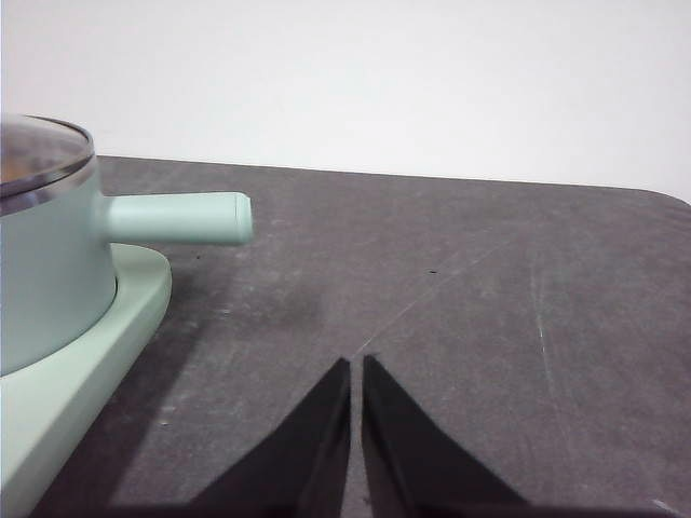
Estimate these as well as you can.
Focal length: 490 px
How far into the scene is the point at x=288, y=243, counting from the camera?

51.3 cm

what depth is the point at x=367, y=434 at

11.0 cm

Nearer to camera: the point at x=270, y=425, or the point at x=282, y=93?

the point at x=270, y=425

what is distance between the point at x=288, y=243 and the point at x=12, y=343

29.9 cm

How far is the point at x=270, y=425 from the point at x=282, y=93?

53.0 cm

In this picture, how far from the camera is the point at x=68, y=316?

25.8 cm

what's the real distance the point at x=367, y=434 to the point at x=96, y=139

77.4 cm

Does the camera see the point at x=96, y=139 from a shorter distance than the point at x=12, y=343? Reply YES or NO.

NO

